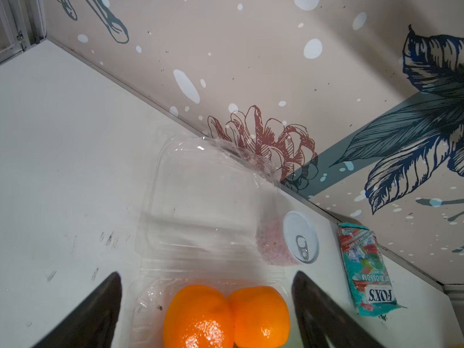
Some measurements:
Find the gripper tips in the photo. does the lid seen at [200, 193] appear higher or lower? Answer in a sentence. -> The lid seen at [200, 193] is higher in the photo.
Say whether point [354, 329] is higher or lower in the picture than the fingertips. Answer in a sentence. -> Point [354, 329] is lower in the picture.
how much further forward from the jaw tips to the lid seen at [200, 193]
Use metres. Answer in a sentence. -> Looking down the gripper's axis, the fingertips are behind the lid seen at [200, 193] by 0.21 metres.
